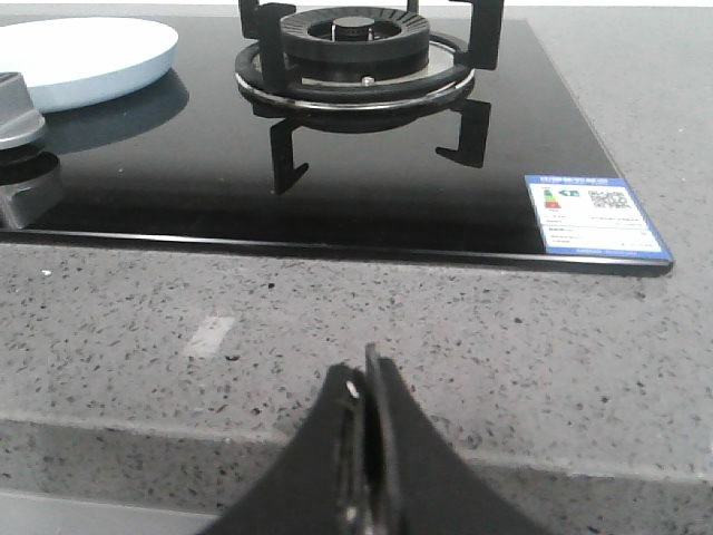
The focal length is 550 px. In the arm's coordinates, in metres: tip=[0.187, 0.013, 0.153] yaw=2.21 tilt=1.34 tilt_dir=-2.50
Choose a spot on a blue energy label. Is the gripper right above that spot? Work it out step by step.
Blue energy label: pixel (596, 216)
Where the gripper would land: (373, 514)
Error right in the image ≈ 0.100 m
Error up in the image ≈ 0.126 m
Image right, in the arm's axes = (cos(yaw), sin(yaw)) = (cos(2.21), sin(2.21)) = (-0.597, 0.803)
Image up, in the arm's axes = (-sin(yaw), cos(yaw)) = (-0.803, -0.597)
Move = error right × image right + error up × image up = 0.100 × (-0.597, 0.803) + 0.126 × (-0.803, -0.597) = (-0.161, 0.005) m
New position = tip + move = (0.187, 0.013) + (-0.161, 0.005) = (0.026, 0.018) m
Distance to move = √((-0.161)² + 0.005²) = 0.161 m
Lined up (within 0.02 m)? 0.161 ≥ 0.02, so no
